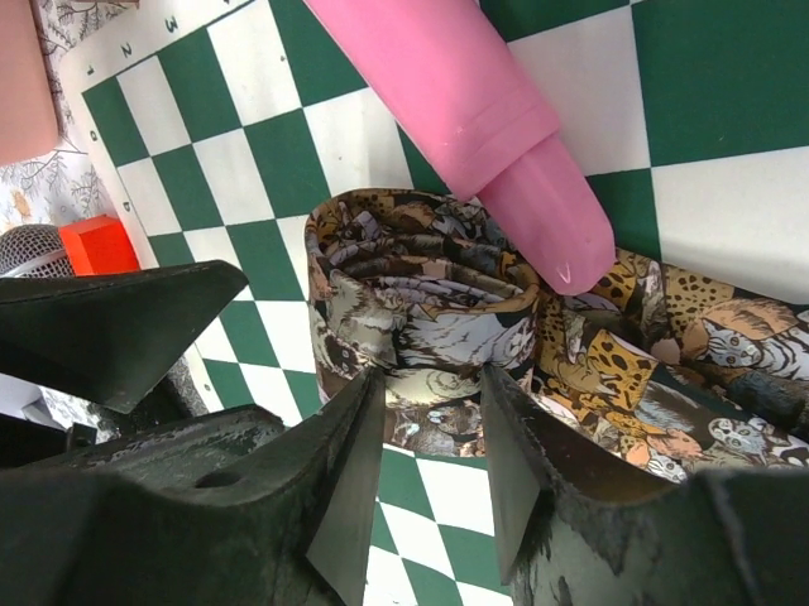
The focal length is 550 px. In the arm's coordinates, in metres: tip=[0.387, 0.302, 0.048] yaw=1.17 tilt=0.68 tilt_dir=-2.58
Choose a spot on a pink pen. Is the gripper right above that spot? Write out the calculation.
Pink pen: pixel (424, 47)
Going straight down, the gripper lands at: (432, 376)
Gap right in the picture ≈ -0.008 m
Gap up in the picture ≈ 0.080 m
Picture right, in the arm's axes = (cos(yaw), sin(yaw)) = (cos(1.17), sin(1.17)) = (0.390, 0.921)
Picture up, in the arm's axes = (-sin(yaw), cos(yaw)) = (-0.921, 0.390)
Move = gap right * picture right + gap up * picture up = -0.008 * (0.390, 0.921) + 0.080 * (-0.921, 0.390) = (-0.077, 0.024) m
New position = tip + move = (0.387, 0.302) + (-0.077, 0.024) = (0.310, 0.326) m
Distance to move = sqrt((-0.077)^2 + 0.024^2) = 0.081 m
Lined up (within 0.02 m)? 0.081 >= 0.02, so no
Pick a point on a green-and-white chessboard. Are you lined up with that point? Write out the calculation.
Green-and-white chessboard: pixel (762, 114)
Going straight down, the gripper lands at: (432, 376)
Gap right in the picture ≈ 0.059 m
Gap up in the picture ≈ 0.068 m
Picture right, in the arm's axes = (cos(yaw), sin(yaw)) = (cos(1.17), sin(1.17)) = (0.390, 0.921)
Picture up, in the arm's axes = (-sin(yaw), cos(yaw)) = (-0.921, 0.390)
Move = gap right * picture right + gap up * picture up = 0.059 * (0.390, 0.921) + 0.068 * (-0.921, 0.390) = (-0.040, 0.081) m
New position = tip + move = (0.387, 0.302) + (-0.040, 0.081) = (0.347, 0.383) m
Distance to move = sqrt((-0.040)^2 + 0.081^2) = 0.090 m
Lined up (within 0.02 m)? 0.090 >= 0.02, so no
